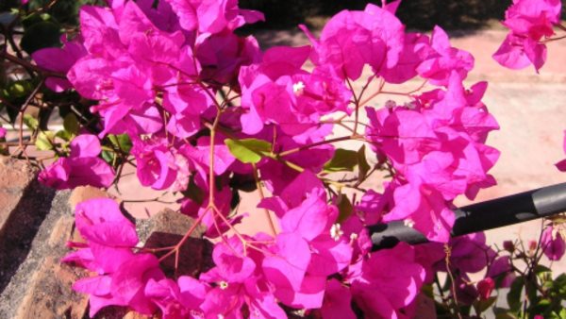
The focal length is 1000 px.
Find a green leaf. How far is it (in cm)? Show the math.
Position in the image: (248, 149)
Opposite edges: (226, 145), (270, 151)
Span in the image = √((270 − 226)² + (151 − 145)²) = 44 px
Actual span ≈ 3.4 cm
Depth = focal length × actual span / span in the image = 1000 × 3.4 / 44 = 77.3 cm
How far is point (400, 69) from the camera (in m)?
0.821
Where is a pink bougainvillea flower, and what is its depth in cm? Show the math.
Position in the image: (289, 92)
Opposite edges: (241, 93), (350, 92)
Span in the image = √((350 − 241)² + (93 − 92)²) = 109 px
Actual span ≈ 8.4 cm
Depth = focal length × actual span / span in the image = 1000 × 8.4 / 109 = 77.1 cm
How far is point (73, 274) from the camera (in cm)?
84.2
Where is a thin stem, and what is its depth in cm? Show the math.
Position in the image: (315, 144)
Opposite edges: (276, 155), (354, 136)
Span in the image = √((354 − 276)² + (155 − 136)²) = 80 px
Actual span ≈ 6.2 cm
Depth = focal length × actual span / span in the image = 1000 × 6.2 / 80 = 77.5 cm
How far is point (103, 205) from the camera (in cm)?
79.6
